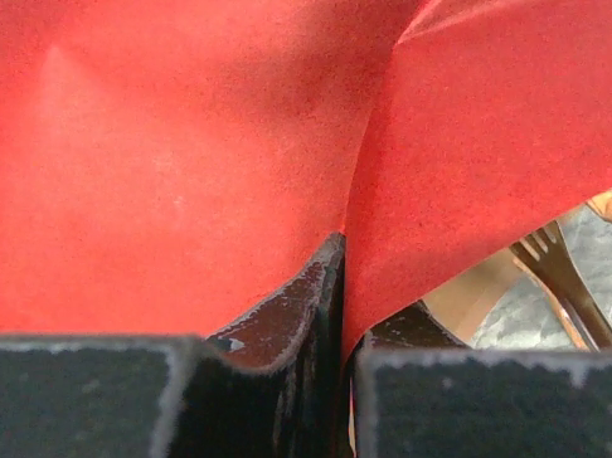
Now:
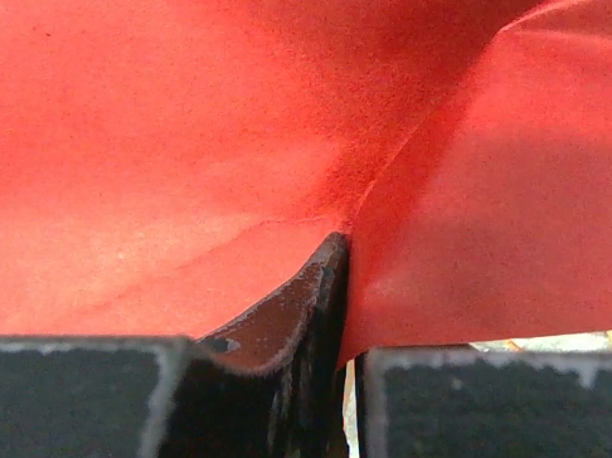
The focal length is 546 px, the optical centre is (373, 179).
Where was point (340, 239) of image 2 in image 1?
on the gripper
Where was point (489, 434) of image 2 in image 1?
on the gripper
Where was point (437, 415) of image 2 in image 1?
on the gripper
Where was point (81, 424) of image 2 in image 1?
on the gripper
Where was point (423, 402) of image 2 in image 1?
on the gripper
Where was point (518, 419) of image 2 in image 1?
on the gripper
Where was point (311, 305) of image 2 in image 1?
on the gripper
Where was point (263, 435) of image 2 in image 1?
on the gripper
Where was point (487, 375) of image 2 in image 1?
on the gripper
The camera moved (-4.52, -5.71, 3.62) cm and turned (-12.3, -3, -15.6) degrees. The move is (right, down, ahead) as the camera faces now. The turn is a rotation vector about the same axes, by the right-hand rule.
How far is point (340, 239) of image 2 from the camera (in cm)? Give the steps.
Match in image 1: it moves with the camera, so can't triangulate
Depth ~ 14.4 cm
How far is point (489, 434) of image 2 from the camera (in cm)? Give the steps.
Match in image 1: it moves with the camera, so can't triangulate
Depth ~ 3.1 cm
